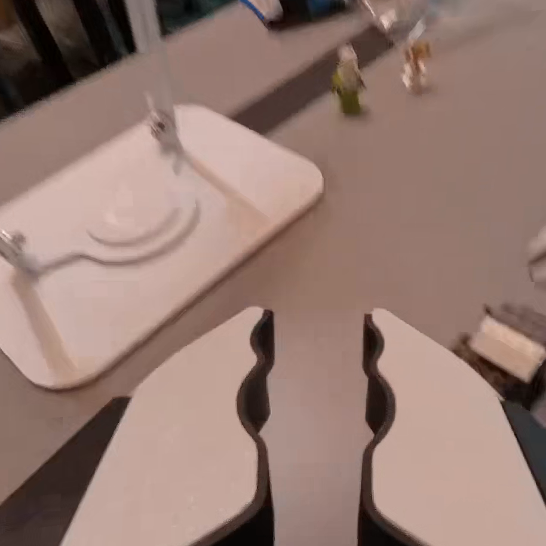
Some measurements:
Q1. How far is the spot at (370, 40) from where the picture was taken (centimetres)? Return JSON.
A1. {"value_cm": 46.9}

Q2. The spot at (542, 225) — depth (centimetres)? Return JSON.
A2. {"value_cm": 29.1}

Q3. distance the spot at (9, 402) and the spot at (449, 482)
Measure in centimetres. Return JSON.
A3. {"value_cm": 26.0}

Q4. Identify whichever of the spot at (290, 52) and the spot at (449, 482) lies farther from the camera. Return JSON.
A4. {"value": "spot at (290, 52)"}

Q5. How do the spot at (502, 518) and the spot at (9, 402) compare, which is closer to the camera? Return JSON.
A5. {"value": "spot at (502, 518)"}

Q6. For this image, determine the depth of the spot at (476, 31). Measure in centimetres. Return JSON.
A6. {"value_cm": 45.6}

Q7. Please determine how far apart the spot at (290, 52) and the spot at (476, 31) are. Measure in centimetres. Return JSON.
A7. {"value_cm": 16.7}

